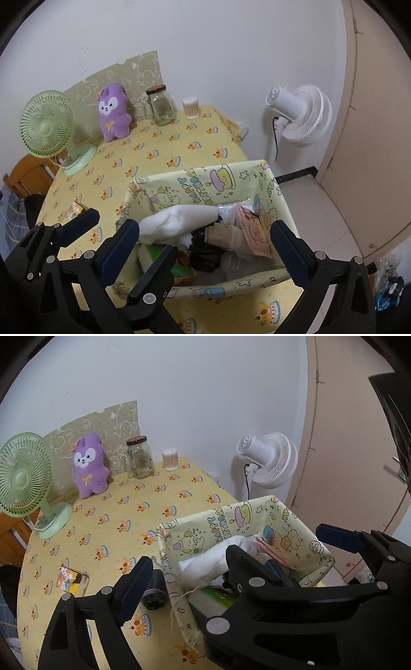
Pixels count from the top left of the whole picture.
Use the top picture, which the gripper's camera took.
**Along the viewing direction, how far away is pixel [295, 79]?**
58.3 centimetres.

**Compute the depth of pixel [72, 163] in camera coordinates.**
44.0 centimetres.

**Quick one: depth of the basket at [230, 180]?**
22.2 centimetres.

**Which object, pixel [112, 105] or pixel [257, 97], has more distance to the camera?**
Pixel [257, 97].

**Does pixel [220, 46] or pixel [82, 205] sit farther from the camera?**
Pixel [220, 46].

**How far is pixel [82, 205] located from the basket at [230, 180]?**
38.1 centimetres.

